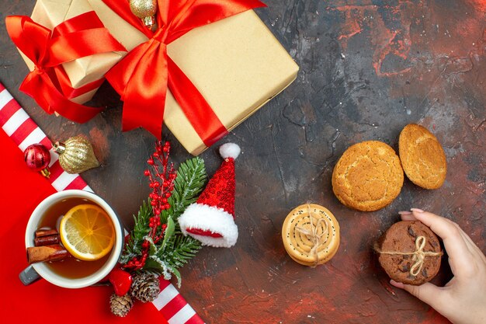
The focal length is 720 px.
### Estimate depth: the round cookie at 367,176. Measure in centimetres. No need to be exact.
About 72 cm.

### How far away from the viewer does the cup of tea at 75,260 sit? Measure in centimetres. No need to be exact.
About 68 cm.

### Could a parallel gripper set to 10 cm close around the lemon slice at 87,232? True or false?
True.

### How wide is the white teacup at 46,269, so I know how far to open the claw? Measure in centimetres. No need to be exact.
About 9 cm.

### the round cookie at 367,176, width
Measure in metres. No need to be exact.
About 0.07 m.

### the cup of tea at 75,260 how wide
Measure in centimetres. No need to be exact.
About 9 cm.

